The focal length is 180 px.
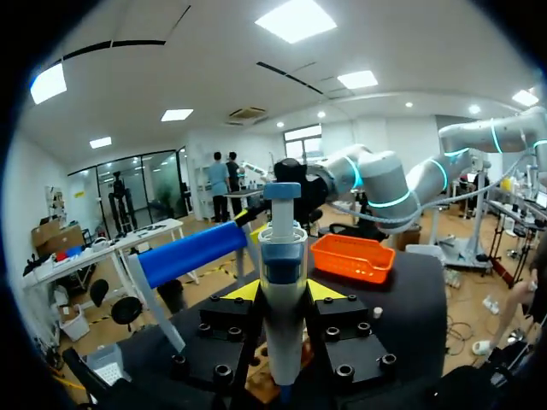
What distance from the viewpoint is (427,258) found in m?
0.556

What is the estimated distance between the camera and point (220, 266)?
2.207m

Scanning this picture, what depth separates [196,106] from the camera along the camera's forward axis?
2759 mm

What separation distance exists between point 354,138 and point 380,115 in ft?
3.708

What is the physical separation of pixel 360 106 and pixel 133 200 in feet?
21.928

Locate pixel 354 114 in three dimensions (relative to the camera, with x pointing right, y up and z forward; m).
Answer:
(2.014, 2.777, 4.276)

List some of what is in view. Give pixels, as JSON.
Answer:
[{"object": "pipette", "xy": [281, 255]}]

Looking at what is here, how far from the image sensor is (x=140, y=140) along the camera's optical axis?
3.488 metres

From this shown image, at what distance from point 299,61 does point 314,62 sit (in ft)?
0.749

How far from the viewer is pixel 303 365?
274 mm

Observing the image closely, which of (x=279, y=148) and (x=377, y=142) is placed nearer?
(x=377, y=142)

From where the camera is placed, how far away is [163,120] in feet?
9.172

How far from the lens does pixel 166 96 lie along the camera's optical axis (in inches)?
78.28

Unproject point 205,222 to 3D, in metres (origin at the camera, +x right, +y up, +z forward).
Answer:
(-1.984, -0.231, 4.392)

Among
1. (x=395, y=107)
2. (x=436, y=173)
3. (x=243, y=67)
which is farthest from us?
(x=395, y=107)

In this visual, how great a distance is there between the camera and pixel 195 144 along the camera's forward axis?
415.8cm

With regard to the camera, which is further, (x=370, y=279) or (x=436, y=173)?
(x=370, y=279)

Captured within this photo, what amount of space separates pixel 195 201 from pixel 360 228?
14.597ft
